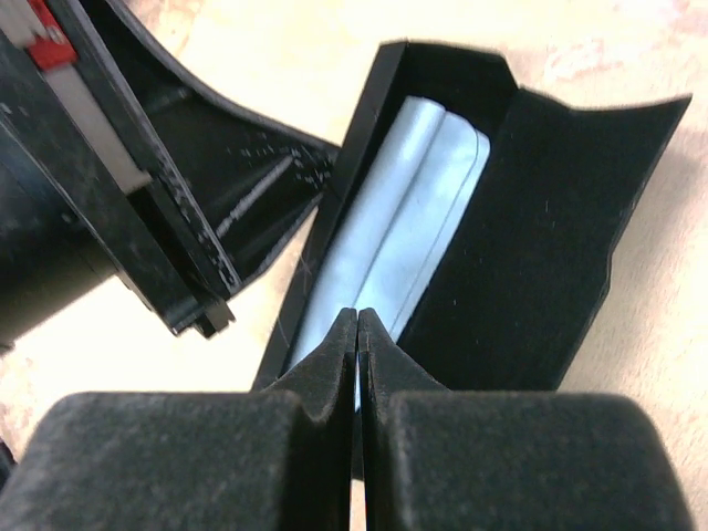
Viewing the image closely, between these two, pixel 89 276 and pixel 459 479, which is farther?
pixel 89 276

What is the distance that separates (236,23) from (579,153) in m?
0.208

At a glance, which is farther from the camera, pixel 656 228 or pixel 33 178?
pixel 656 228

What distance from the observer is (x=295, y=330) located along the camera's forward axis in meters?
0.165

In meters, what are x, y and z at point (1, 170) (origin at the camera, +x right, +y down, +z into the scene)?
(-0.077, -0.021, 0.092)

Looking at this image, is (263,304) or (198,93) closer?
(198,93)

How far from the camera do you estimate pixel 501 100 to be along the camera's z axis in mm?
153

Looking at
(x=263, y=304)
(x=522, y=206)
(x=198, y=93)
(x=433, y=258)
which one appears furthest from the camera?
(x=263, y=304)

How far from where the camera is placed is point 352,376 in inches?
3.58

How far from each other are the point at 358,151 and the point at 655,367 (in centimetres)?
12.0

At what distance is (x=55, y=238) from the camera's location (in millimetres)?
101

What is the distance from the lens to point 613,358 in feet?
0.448

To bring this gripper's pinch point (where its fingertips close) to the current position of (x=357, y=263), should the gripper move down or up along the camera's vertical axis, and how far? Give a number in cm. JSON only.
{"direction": "up", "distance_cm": 1.9}

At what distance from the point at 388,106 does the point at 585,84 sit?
68mm

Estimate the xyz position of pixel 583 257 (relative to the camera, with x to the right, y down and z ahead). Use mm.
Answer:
(64, -4, 124)

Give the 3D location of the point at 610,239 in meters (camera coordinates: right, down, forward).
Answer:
(0.068, -0.009, 0.119)

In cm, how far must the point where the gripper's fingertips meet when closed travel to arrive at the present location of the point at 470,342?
4.0

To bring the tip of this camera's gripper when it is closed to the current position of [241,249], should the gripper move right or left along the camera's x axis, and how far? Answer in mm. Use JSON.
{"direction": "left", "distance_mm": 40}

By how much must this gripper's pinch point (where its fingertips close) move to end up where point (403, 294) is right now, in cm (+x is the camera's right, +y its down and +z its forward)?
(1.7, -0.7, 1.8)

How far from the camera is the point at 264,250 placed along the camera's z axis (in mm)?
155

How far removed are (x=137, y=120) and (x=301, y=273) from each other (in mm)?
79

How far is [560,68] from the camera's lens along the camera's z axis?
0.498ft

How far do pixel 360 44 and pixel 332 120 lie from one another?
0.118 feet

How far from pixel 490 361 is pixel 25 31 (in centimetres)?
14.4

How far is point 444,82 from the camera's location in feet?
0.507

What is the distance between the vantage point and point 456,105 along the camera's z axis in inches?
6.24

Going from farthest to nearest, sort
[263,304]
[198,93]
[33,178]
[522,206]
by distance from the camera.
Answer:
[263,304]
[522,206]
[198,93]
[33,178]
